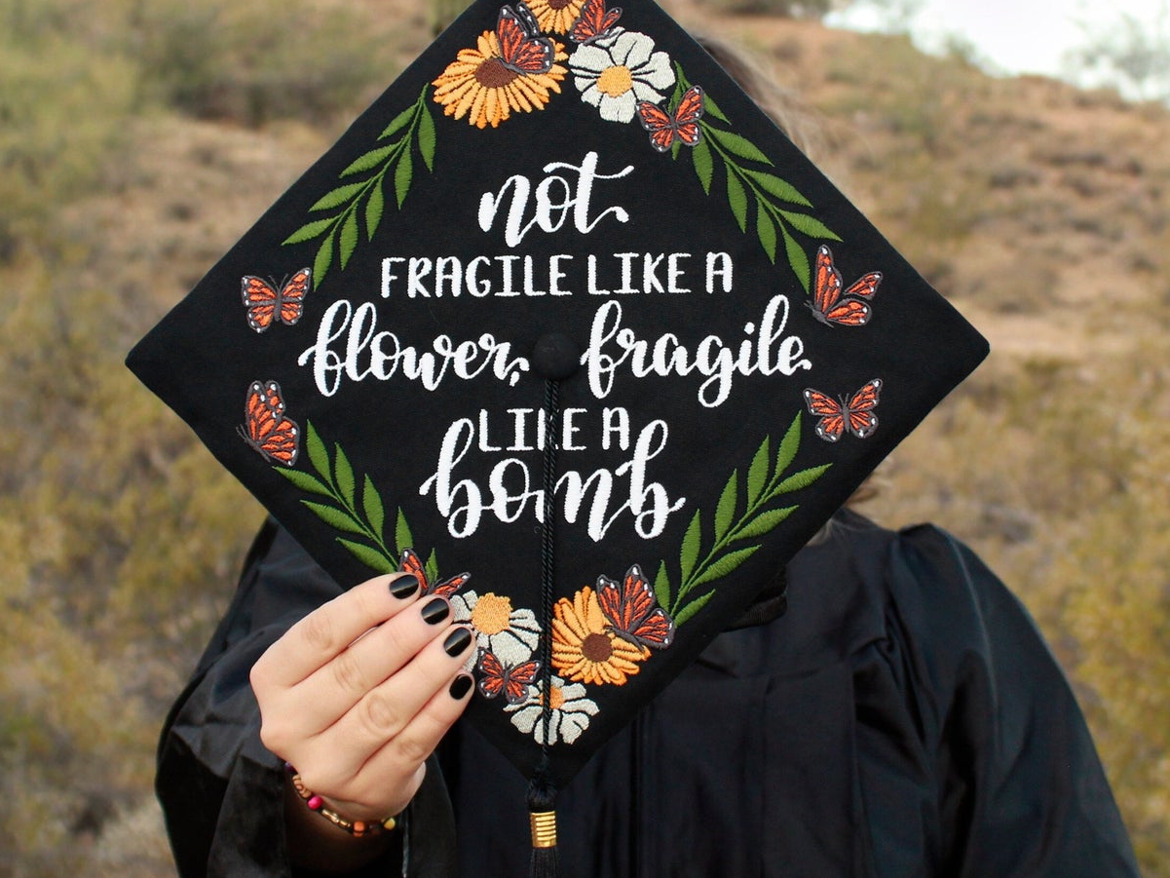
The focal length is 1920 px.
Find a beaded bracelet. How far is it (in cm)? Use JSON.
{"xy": [335, 814], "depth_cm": 74.2}
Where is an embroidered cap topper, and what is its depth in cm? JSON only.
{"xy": [558, 345], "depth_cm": 76.3}
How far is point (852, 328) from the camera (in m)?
0.768
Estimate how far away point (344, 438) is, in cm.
77.0
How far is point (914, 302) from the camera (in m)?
0.765
